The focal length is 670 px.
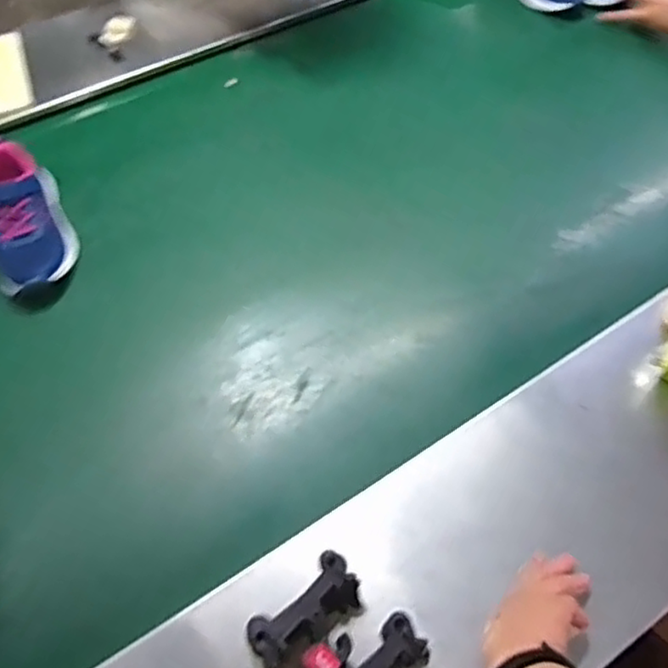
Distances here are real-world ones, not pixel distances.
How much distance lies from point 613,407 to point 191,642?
0.484m

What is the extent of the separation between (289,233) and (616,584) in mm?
585

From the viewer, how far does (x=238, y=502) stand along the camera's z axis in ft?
2.382

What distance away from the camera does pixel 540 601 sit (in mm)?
592

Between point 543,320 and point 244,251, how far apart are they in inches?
16.46

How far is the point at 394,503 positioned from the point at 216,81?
2.481 ft

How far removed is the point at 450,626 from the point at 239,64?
0.913 metres

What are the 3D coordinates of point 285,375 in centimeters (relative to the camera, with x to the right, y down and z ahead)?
(-5.7, 4.6, 79.6)

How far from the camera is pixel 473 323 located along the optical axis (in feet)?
2.913

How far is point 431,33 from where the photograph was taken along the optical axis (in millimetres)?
1165

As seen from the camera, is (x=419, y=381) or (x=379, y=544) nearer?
(x=379, y=544)

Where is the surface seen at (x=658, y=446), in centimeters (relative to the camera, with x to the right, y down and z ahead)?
(33.3, 11.3, 70.5)

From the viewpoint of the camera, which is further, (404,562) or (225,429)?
(225,429)

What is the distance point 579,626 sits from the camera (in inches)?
23.99

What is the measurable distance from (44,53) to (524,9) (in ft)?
2.848

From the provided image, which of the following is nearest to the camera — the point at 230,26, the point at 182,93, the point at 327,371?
the point at 327,371

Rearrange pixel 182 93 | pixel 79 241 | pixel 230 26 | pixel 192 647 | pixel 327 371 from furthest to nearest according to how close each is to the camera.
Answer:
pixel 230 26 → pixel 182 93 → pixel 79 241 → pixel 327 371 → pixel 192 647

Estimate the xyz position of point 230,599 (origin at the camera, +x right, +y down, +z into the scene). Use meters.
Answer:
(-0.096, 0.243, 0.650)

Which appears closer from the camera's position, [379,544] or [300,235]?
[379,544]

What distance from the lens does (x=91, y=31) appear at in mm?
1113

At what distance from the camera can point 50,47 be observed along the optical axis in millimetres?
1087

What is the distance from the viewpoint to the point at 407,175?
101.9 centimetres

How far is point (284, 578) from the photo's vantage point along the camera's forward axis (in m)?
0.654
